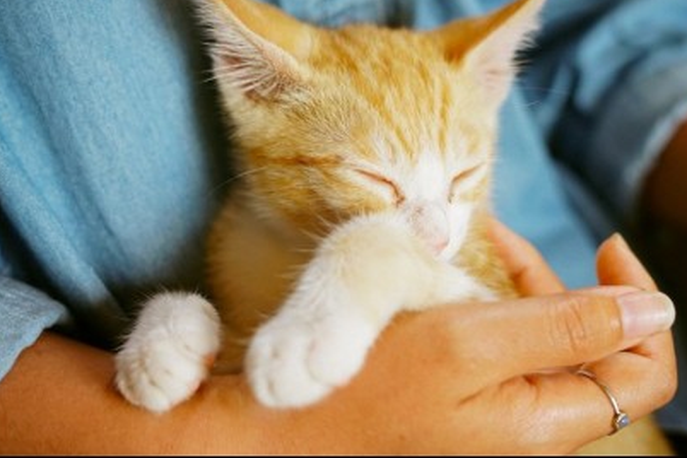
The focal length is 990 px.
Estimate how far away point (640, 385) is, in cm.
25.1
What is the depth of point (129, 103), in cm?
26.3
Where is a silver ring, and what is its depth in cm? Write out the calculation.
Location: (610, 397)
Edge pixels: (585, 369), (624, 426)
Size in the image = sqrt((624 - 585)**2 + (426 - 369)**2) = 69 px
Physical size ~ 1.7 cm
Distance from the camera = focal length * physical size / size in the image = 990 * 1.7 / 69 = 24.4 cm
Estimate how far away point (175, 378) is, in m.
0.230
